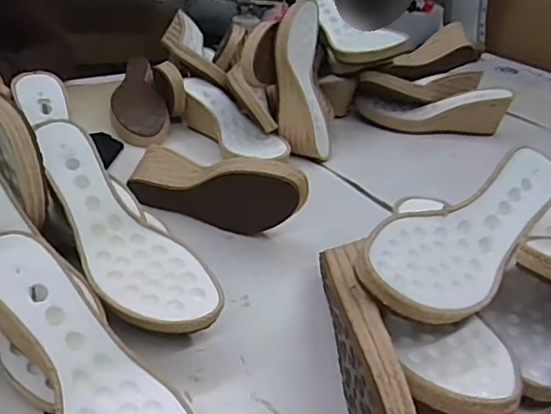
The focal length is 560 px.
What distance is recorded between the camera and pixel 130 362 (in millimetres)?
392

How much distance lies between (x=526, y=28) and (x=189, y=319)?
3.993 ft

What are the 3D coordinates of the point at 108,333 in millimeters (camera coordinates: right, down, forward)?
(-118, 89, 391)

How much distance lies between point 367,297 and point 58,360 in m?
0.215

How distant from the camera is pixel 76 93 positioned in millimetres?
993

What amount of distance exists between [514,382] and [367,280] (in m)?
0.115

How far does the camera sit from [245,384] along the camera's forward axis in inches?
17.39

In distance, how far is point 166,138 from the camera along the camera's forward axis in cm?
82.9

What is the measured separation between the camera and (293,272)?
0.569 meters

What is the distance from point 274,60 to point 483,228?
1.405 ft

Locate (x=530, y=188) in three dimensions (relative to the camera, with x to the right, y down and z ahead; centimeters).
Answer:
(22.6, -1.6, 51.1)

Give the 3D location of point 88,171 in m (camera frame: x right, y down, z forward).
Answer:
(-0.168, -0.032, 0.499)

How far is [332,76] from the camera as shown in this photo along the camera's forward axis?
936 millimetres

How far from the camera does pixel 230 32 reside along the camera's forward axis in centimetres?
84.4

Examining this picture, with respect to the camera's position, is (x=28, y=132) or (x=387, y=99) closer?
(x=28, y=132)

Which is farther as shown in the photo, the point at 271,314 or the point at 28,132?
the point at 271,314

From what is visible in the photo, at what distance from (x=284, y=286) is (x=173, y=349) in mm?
133

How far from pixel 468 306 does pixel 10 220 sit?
0.361 m

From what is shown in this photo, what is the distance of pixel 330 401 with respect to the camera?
0.427 m

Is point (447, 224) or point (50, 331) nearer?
point (50, 331)

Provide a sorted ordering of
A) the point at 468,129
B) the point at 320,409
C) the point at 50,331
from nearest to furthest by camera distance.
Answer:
the point at 50,331 → the point at 320,409 → the point at 468,129

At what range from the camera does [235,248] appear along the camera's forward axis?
0.602m

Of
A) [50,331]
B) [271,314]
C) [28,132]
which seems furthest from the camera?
[271,314]
